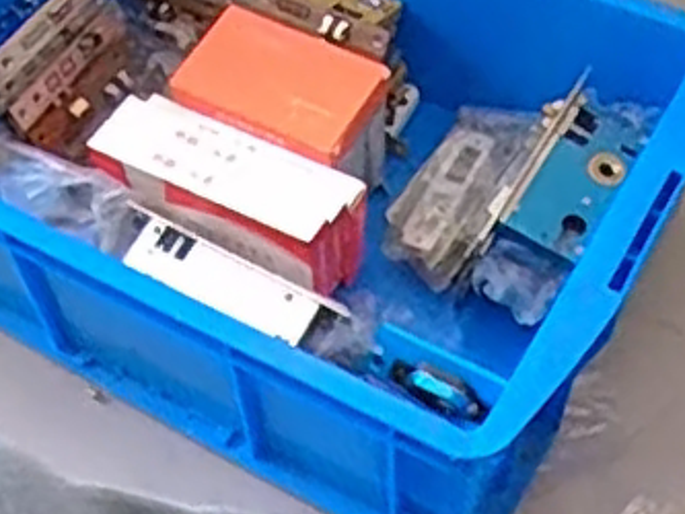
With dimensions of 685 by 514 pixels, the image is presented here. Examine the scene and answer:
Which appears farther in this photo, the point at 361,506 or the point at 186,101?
the point at 186,101

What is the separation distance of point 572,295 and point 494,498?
150 millimetres

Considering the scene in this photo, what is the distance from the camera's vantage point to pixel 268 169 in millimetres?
772

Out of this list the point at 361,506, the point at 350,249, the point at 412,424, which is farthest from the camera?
the point at 350,249

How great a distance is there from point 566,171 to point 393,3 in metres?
0.190

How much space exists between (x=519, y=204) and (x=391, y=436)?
0.643 feet

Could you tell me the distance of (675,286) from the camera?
825mm

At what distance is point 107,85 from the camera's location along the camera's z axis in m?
0.857

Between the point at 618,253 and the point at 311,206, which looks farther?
the point at 311,206

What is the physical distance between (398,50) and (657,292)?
26.6cm

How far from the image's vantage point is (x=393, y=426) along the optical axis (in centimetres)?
60.3

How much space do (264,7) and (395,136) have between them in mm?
142

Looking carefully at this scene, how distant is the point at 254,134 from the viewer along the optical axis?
790mm

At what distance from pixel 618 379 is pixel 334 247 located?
0.692 ft

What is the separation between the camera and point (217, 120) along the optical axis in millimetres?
789

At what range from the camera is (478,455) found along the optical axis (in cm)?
58.6

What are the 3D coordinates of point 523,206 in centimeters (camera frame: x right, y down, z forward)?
(11.3, -3.2, 73.5)

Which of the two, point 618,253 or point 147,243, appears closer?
point 618,253

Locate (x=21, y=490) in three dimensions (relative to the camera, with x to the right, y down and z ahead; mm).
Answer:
(-79, 57, 286)

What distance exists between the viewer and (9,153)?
793mm

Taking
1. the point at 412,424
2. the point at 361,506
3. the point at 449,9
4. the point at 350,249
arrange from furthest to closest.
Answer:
the point at 449,9 → the point at 350,249 → the point at 361,506 → the point at 412,424

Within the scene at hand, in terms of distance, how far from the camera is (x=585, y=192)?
0.755 meters

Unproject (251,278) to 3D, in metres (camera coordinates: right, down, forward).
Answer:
(-0.056, 0.013, 0.727)
